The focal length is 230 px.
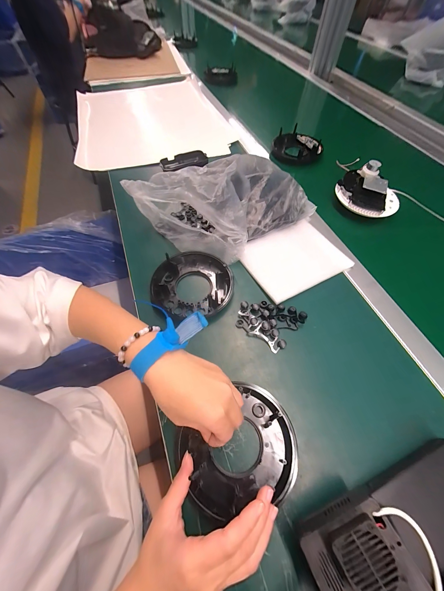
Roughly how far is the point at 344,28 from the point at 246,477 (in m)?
1.321

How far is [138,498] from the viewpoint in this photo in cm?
36.4

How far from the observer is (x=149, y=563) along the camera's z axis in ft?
0.640

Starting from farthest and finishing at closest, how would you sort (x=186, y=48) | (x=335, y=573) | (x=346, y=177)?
1. (x=186, y=48)
2. (x=346, y=177)
3. (x=335, y=573)

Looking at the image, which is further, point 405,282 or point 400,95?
point 400,95

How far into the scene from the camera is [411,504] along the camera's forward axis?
0.221m

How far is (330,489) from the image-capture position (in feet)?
0.815

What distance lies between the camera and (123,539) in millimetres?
323

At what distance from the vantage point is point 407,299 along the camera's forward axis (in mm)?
614

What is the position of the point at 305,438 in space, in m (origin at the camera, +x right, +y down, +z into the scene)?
(0.100, 0.172, 0.277)

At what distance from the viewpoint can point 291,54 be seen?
3.002 feet

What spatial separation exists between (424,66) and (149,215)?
1.143 metres

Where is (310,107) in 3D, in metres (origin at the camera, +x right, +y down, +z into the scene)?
(0.358, -0.764, 0.937)

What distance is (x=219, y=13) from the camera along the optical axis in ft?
3.472

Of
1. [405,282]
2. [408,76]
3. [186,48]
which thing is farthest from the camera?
[186,48]

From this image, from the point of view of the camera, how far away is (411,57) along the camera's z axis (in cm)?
82.3

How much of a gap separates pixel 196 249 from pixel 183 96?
2.312 feet

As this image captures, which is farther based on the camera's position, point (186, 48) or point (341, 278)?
point (186, 48)

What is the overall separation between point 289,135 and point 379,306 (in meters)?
0.513

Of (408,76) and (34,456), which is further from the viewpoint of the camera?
(408,76)

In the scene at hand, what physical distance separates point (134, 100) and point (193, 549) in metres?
1.044

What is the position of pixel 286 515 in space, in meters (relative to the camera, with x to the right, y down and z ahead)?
(0.066, 0.225, 0.236)

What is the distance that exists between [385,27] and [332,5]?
600mm
